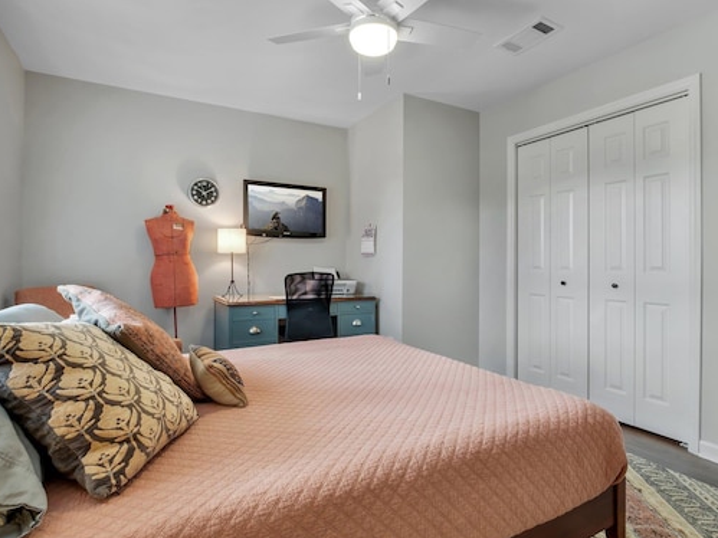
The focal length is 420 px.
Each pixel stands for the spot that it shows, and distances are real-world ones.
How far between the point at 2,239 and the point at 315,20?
246 cm

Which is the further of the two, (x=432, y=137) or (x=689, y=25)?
(x=432, y=137)

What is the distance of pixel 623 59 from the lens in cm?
277

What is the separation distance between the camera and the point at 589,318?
3050 mm

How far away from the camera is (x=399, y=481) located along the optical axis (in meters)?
1.04

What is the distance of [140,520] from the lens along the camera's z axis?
85 cm

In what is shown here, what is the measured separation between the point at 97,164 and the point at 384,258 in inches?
98.1

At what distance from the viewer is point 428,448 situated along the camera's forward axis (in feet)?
3.71

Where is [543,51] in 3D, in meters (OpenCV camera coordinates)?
(1.26, -1.49, 2.81)

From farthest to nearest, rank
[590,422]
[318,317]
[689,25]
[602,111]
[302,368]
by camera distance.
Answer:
[318,317] > [602,111] > [689,25] > [302,368] > [590,422]

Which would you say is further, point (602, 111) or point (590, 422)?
point (602, 111)

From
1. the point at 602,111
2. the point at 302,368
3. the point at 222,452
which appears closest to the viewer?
the point at 222,452

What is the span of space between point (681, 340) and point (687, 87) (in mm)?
1528

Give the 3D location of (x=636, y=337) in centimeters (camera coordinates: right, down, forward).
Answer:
(185, 45, 276)

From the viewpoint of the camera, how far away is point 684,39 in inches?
96.9

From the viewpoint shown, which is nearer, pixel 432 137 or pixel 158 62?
pixel 158 62

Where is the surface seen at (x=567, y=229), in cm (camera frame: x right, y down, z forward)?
(161, -31, 320)

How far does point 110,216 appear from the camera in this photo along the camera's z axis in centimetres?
351

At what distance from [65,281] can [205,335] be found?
114 cm

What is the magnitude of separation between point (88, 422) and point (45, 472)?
163mm

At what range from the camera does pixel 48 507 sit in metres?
0.89

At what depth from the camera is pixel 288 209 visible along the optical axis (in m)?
4.16

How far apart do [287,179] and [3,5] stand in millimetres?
2280
